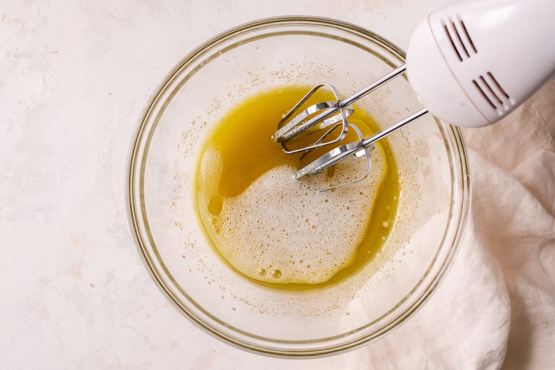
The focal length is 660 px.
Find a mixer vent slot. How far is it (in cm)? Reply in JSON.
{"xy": [459, 38], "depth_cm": 35.0}
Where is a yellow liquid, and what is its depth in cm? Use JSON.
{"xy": [255, 191], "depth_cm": 52.7}
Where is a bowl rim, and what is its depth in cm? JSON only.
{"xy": [241, 339], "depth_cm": 48.9}
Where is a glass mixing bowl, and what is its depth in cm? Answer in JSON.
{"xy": [187, 238], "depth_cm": 51.5}
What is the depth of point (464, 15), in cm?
34.5
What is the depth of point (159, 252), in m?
0.495
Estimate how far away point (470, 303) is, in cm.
50.1
